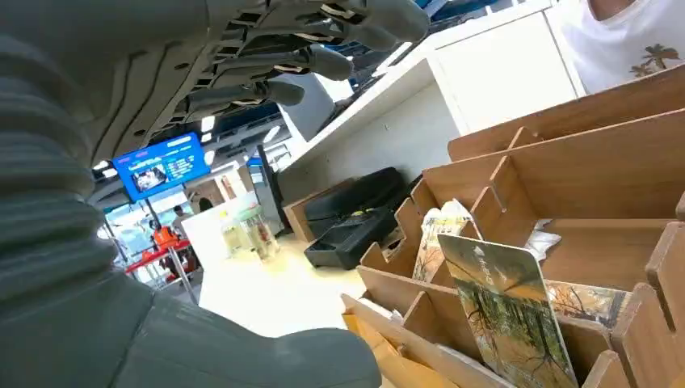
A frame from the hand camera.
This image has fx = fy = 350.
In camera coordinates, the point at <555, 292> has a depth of 174 millimeters.
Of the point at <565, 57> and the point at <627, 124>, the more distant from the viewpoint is the point at <565, 57>.
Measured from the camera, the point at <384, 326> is 216 millimeters away.
